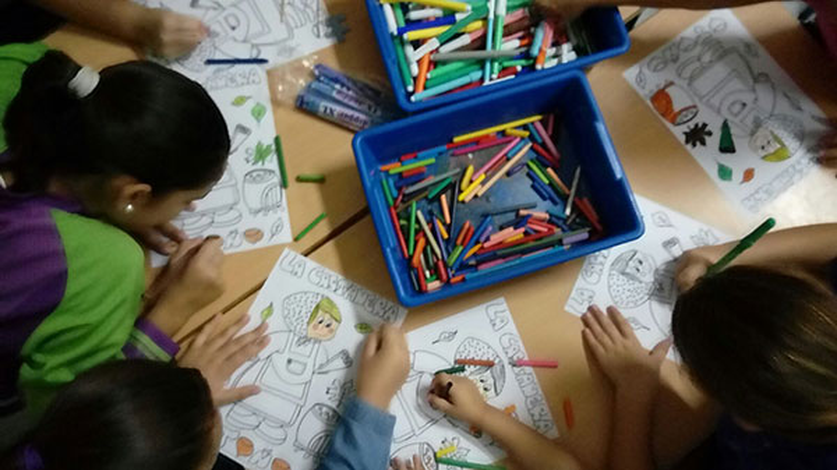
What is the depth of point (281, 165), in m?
0.919
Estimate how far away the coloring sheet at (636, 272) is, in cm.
90.1
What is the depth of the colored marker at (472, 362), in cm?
85.9
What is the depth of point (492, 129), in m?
0.930
